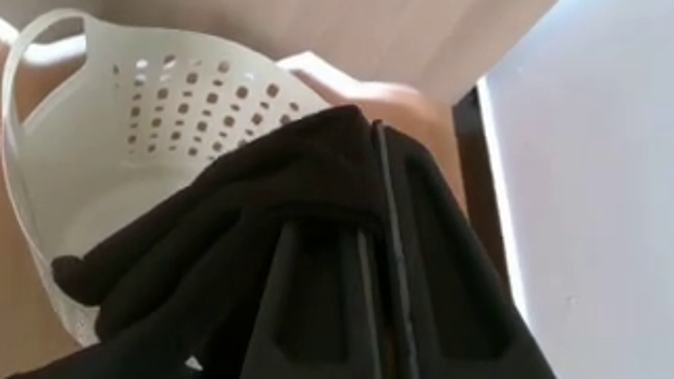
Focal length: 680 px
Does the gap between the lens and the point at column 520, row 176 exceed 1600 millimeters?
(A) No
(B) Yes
(A)
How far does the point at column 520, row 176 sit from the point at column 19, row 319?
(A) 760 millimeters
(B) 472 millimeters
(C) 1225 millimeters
(A)
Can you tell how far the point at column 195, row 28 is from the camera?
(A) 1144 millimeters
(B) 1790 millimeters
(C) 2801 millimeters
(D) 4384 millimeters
(A)
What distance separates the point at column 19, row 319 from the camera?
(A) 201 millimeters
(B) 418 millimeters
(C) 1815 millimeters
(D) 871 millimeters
(D)
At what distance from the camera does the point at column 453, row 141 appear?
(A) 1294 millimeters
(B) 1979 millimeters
(A)
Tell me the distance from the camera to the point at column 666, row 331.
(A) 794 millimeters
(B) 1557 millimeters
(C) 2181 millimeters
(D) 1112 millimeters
(A)
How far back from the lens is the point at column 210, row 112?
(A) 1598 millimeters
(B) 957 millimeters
(B)
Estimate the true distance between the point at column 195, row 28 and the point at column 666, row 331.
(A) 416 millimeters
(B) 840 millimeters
(B)
